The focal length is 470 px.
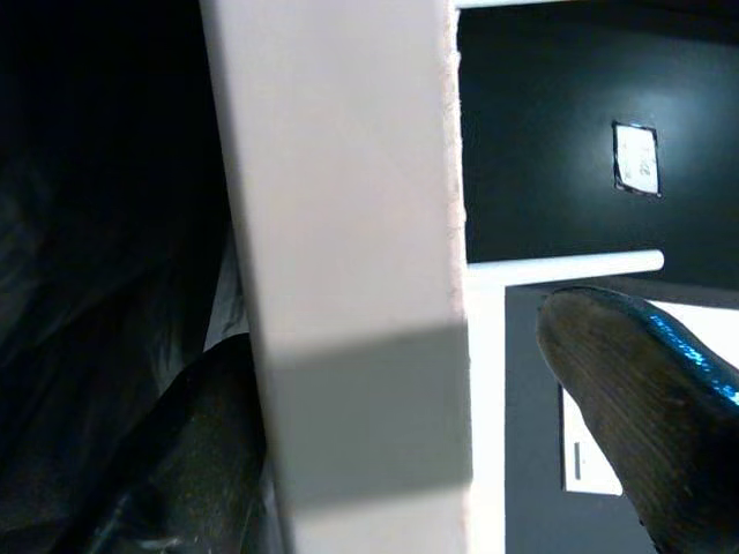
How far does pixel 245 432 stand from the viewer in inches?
3.07

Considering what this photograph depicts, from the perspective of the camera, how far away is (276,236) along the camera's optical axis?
0.069 m

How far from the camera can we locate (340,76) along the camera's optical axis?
0.066 metres

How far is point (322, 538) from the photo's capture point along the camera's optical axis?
0.076 m

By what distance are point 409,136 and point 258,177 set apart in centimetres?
2.2

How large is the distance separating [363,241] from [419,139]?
1.7 cm

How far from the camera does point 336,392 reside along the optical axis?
0.074 m

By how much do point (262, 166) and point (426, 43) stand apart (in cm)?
2.8

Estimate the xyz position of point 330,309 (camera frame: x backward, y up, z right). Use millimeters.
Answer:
(-71, -6, -6)

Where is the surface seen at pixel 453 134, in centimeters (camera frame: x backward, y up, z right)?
(-6.6, 1.9, 1.2)

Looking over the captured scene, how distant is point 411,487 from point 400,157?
0.170ft

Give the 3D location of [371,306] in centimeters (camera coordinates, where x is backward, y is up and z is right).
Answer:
(-7.1, -0.6, 0.0)

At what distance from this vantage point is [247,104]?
2.59 inches

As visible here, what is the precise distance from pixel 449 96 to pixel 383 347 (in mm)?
38

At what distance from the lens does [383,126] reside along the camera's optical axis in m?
0.067

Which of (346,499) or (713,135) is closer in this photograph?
(346,499)

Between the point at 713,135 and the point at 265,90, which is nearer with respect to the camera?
the point at 265,90

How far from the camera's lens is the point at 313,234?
2.72 inches

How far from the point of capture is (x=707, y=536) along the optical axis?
0.062 m

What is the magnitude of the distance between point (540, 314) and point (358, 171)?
0.049m

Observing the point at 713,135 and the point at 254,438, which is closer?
the point at 254,438
